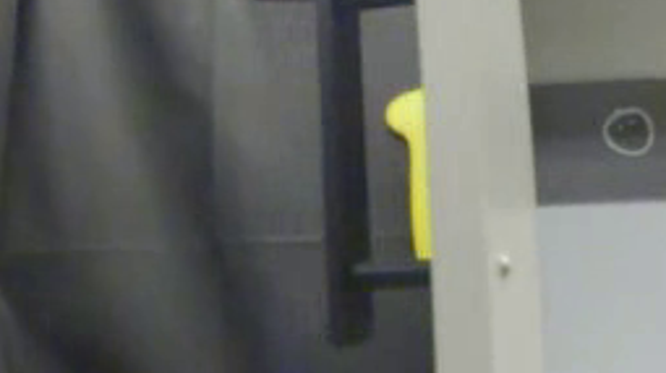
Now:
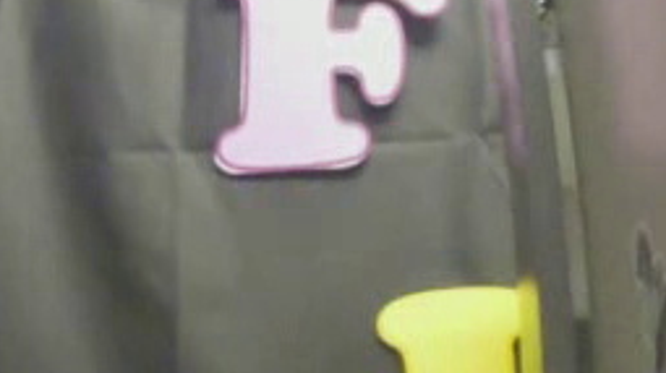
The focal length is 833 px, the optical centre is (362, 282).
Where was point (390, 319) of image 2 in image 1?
[397, 111]
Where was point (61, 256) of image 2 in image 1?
[113, 71]
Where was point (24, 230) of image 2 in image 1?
[82, 52]
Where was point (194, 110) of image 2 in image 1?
out of view
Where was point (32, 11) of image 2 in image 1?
out of view
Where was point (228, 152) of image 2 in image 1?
out of view
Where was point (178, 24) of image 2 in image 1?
out of view
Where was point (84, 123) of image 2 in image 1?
out of view
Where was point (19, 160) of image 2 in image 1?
out of view
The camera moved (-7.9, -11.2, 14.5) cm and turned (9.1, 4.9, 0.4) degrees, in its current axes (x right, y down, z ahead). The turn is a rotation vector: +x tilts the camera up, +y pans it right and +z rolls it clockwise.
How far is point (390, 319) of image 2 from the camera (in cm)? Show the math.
Match in image 1: (397, 111)
Lens distortion: too large to triangulate
Depth ≈ 81.0 cm
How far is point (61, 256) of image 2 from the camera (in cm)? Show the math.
Match in image 1: (113, 71)
Lens distortion: too large to triangulate
Depth ≈ 87.0 cm
